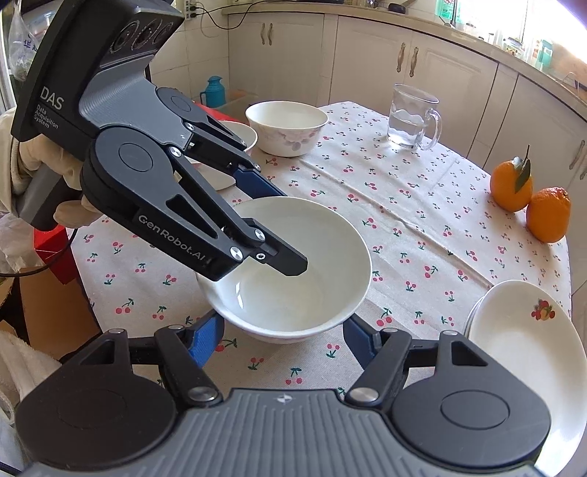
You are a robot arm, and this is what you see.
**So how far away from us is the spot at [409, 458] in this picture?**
3.5cm

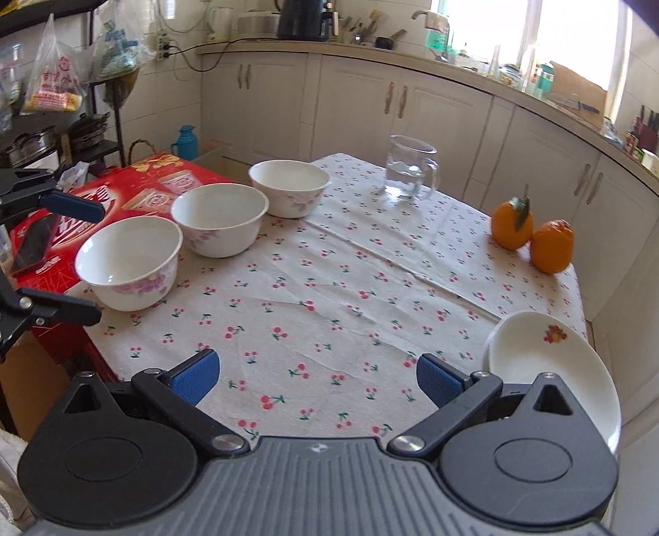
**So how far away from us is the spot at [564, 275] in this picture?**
41.6cm

